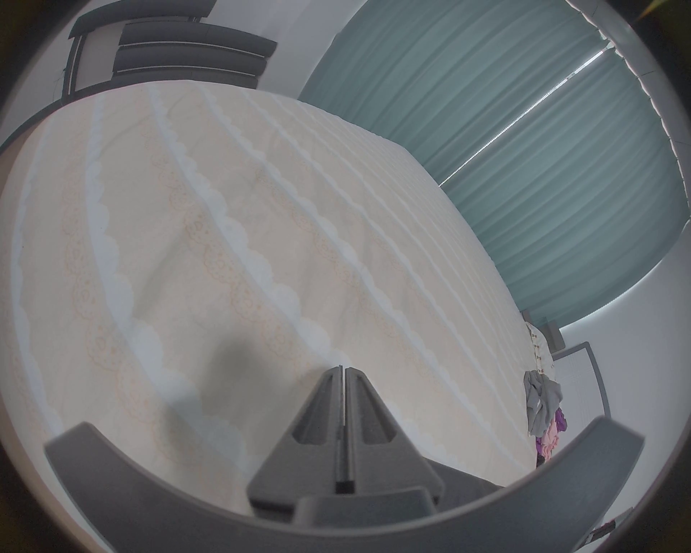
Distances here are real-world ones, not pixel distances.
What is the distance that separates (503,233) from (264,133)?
1.61 meters

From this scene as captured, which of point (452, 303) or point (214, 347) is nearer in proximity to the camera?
point (214, 347)

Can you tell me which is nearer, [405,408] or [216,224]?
[216,224]

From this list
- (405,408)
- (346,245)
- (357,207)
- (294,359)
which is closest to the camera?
(294,359)

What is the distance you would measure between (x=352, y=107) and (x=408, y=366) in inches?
77.58

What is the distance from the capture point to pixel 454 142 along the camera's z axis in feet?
3.45

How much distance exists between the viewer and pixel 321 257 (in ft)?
0.50

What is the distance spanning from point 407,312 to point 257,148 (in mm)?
244

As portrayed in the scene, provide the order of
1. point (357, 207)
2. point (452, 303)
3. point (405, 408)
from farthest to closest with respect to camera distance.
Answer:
1. point (452, 303)
2. point (357, 207)
3. point (405, 408)

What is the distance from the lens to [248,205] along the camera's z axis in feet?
0.43

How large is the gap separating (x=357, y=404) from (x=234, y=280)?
94 millimetres

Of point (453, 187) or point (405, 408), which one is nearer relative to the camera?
point (405, 408)

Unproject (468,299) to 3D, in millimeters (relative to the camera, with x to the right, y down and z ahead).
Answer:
(244, 44, 327)

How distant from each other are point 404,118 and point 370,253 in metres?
1.61

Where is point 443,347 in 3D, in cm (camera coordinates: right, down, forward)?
(11.9, 8.5, 20.0)

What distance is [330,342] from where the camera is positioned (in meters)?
0.12

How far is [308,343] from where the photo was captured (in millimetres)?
112

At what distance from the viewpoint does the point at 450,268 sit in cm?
33.8

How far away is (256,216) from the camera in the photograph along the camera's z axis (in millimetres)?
132

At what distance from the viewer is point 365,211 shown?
0.23 meters

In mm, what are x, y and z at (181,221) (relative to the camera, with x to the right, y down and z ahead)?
(-105, -35, 93)

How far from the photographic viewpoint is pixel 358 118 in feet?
4.41

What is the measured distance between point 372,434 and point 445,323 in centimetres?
22.0
